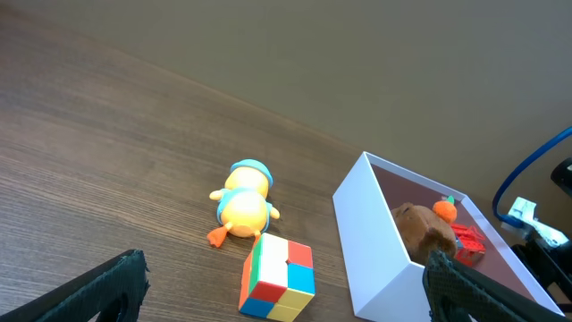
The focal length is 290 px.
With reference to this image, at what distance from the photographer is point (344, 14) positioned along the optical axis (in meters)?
0.52

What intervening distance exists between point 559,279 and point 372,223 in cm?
22.4

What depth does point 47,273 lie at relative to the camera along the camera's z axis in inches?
8.22

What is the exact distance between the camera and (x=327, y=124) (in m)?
0.64

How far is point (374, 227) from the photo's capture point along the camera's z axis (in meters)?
0.32

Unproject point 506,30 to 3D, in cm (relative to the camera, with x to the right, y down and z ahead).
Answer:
(40.7, -24.3, 53.2)

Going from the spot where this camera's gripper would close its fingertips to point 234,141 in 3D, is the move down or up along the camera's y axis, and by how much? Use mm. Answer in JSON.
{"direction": "up", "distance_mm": 65}

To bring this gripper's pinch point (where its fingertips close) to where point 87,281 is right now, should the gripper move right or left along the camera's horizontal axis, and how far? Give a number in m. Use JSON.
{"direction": "left", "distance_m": 0.048}

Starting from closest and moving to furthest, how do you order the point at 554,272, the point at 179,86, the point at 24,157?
the point at 24,157 < the point at 554,272 < the point at 179,86

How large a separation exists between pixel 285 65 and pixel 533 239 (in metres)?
0.47

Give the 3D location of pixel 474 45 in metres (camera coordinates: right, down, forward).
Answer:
(0.356, -0.222, 0.546)

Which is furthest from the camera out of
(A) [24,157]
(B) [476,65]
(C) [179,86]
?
(B) [476,65]

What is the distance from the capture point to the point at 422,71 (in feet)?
1.88

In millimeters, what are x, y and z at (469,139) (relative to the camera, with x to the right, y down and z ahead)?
(417, -50, 657)

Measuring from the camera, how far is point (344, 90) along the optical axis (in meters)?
0.59

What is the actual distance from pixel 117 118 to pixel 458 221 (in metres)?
0.51

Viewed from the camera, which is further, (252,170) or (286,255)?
(252,170)

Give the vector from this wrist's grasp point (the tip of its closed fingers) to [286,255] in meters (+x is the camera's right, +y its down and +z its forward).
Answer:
(0.000, 0.048, 0.158)

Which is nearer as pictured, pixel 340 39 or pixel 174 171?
pixel 174 171

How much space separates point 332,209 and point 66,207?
0.31m

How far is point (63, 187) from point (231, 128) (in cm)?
26.2

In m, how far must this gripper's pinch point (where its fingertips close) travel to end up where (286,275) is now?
0.15

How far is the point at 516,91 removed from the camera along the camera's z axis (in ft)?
1.96

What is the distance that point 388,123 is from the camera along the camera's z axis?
0.64 meters

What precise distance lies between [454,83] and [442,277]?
0.61 meters

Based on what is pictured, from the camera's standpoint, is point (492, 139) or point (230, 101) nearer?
point (230, 101)

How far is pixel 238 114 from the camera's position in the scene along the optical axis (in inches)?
21.38
